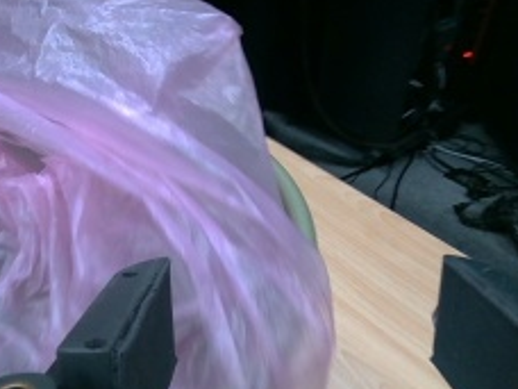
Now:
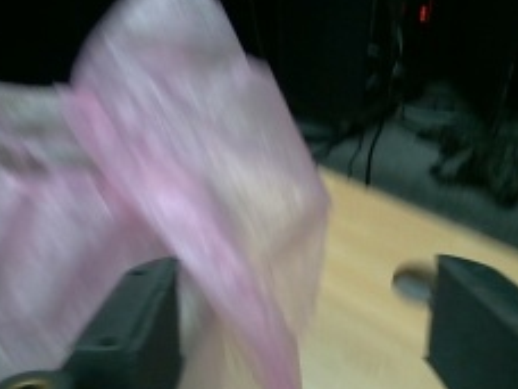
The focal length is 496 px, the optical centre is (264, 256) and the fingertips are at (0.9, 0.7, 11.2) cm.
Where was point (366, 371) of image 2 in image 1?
out of view
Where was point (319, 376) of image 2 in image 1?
out of view
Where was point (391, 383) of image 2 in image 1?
out of view
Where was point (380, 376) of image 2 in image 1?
out of view
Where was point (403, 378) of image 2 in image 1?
out of view
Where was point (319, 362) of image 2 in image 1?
[350, 387]
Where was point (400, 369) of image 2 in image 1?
out of view
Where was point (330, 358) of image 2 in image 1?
[363, 385]
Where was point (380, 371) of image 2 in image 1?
out of view
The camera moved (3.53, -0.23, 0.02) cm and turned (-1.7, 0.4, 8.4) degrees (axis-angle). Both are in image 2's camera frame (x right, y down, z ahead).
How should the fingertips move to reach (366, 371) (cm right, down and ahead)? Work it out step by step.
Match in image 1: out of view, so can't triangulate
Estimated depth ≈ 35.4 cm
Right of the camera = (x - centre x) * depth / focal length = (366 - 264) * 35.4 / 496 = 7.3 cm
Down from the camera = (y - centre y) * depth / focal length = (371 - 256) * 35.4 / 496 = 8.2 cm
Offset = (right, down, depth) - fingertips = (7.3, 8.2, 35.4) - (0.9, 0.7, 11.2) = (6.4, 7.5, 24.2) cm
Would closing now pinch that exact spot? no
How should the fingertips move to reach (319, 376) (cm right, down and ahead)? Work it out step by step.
Match in image 1: out of view, so can't triangulate
Estimated depth ≈ 35.1 cm
Right of the camera = (x - centre x) * depth / focal length = (319 - 264) * 35.1 / 496 = 3.9 cm
Down from the camera = (y - centre y) * depth / focal length = (376 - 256) * 35.1 / 496 = 8.5 cm
Offset = (right, down, depth) - fingertips = (3.9, 8.5, 35.1) - (0.9, 0.7, 11.2) = (3.0, 7.8, 23.9) cm
Would closing now pinch that exact spot? no
